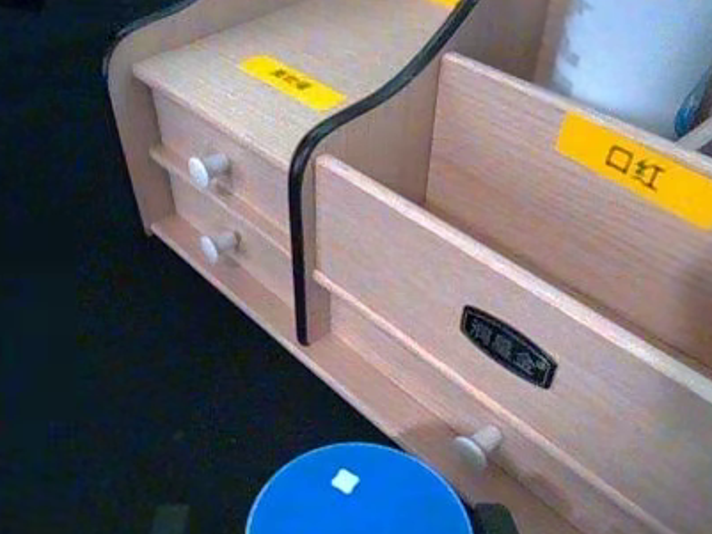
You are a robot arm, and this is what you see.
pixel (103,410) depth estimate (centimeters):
25.3
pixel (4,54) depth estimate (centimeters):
47.3
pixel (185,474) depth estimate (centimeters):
23.4
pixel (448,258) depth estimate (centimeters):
19.3
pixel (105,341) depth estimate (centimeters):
27.9
